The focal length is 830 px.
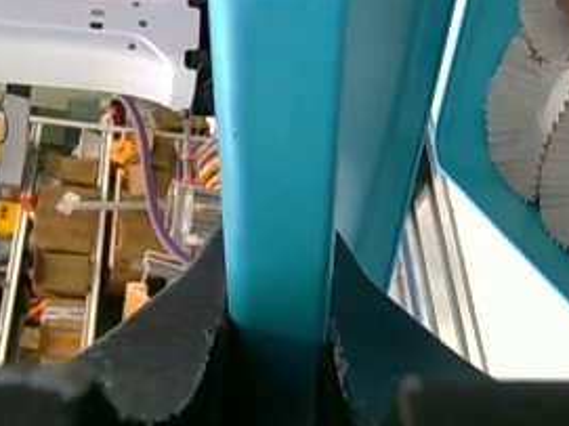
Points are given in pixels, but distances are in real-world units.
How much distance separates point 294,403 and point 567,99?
0.26 m

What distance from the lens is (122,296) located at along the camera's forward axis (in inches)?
157.58

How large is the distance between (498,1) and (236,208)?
1.020ft

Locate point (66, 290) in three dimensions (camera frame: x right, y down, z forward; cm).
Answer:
(-104.0, 36.2, 398.3)

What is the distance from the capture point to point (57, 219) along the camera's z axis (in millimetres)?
3977

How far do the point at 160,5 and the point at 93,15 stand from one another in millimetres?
44

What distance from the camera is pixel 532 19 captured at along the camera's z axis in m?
0.36

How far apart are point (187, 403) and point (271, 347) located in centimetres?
3.0

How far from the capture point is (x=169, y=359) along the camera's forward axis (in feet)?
0.27

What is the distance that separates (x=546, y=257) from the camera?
1.002ft

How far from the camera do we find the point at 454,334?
0.47 metres

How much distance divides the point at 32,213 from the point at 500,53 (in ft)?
12.50

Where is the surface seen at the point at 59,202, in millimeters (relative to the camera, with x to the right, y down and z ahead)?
(-1076, -57, 3967)

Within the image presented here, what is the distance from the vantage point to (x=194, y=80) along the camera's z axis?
0.53m

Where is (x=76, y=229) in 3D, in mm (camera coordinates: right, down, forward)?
(-996, 73, 3982)

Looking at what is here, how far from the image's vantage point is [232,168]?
80 millimetres

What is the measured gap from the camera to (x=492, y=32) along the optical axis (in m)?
0.37

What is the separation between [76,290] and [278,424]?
13.209 ft
